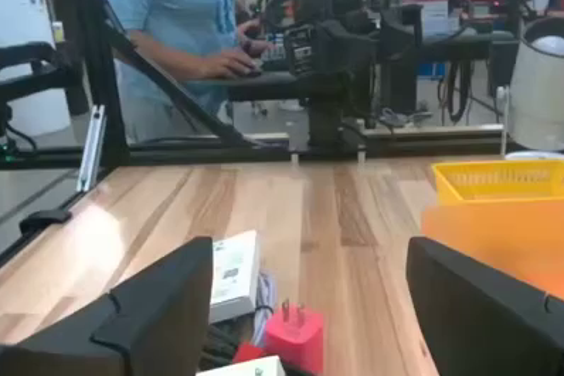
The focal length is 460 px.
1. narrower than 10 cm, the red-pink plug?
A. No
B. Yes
B.
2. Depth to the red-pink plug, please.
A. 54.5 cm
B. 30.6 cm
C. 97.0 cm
B.
